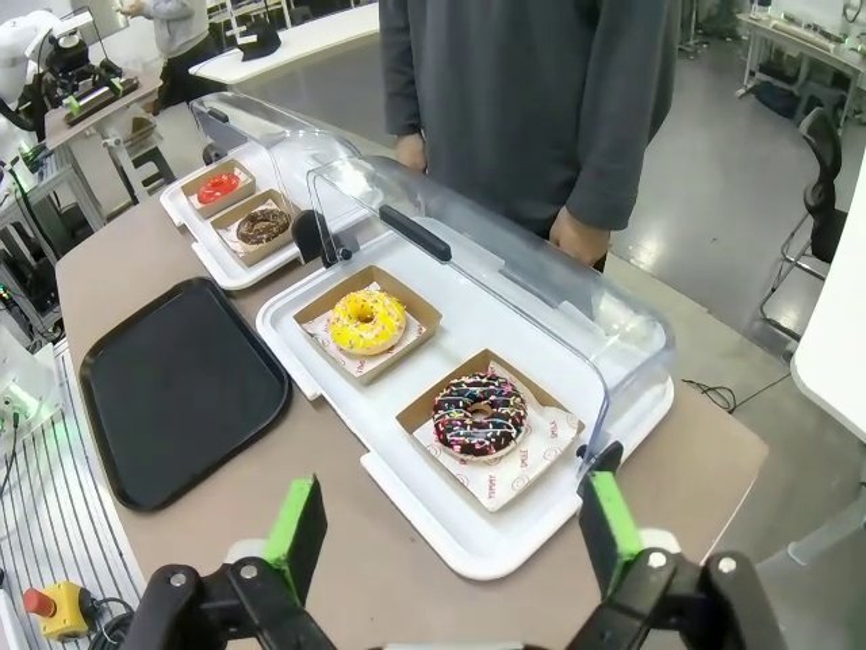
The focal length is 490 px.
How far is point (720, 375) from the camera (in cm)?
137.9
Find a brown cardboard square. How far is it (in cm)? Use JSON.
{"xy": [416, 305], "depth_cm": 59.2}
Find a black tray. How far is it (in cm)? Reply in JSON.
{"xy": [181, 385], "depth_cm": 58.3}
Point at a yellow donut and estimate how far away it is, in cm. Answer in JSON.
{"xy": [368, 321], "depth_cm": 60.0}
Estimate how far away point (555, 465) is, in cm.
45.1
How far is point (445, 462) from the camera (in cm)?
45.7
